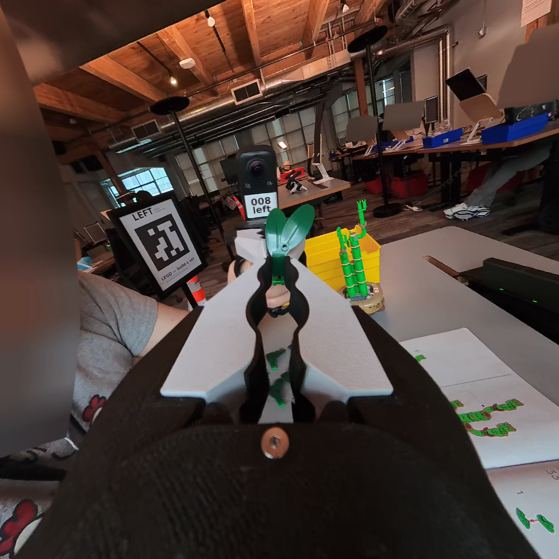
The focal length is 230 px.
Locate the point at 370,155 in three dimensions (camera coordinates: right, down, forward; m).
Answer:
(1.540, -2.107, 3.970)

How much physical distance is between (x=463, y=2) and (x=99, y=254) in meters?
8.64

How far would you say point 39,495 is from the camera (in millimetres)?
253

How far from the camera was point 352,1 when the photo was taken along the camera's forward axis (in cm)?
472.5

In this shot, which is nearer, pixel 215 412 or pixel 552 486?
pixel 215 412

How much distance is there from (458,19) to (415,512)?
8.18 m

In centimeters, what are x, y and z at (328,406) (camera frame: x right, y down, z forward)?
(1.3, 3.2, 6.0)

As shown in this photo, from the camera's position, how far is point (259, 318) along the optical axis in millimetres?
111

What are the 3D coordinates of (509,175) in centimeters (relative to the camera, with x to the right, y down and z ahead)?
(209.0, -94.5, 213.0)

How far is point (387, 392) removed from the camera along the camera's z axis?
0.06 metres

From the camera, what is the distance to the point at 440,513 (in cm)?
4.1

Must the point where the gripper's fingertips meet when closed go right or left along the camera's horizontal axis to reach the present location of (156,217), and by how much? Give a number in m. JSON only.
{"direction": "left", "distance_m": 0.407}

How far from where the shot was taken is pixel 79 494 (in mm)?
46

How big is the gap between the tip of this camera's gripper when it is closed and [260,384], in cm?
34.1

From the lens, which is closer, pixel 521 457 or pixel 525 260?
pixel 521 457

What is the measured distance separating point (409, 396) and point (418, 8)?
24.026 feet

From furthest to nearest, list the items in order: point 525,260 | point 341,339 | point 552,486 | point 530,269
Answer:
point 525,260 → point 530,269 → point 552,486 → point 341,339

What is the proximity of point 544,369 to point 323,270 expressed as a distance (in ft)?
1.27

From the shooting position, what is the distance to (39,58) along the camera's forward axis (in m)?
2.28

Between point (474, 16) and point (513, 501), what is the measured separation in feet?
25.58

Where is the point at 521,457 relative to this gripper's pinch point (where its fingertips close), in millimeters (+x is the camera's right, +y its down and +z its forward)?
(250, 196, 88)

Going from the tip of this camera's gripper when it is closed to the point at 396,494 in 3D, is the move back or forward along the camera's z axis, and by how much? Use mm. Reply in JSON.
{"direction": "back", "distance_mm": 110}

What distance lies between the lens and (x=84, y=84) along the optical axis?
4215mm

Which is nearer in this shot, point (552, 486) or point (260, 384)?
point (552, 486)

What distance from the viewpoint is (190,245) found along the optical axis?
898mm

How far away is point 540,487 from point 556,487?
0.44 inches

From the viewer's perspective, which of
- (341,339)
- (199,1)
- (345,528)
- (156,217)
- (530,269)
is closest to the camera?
(345,528)
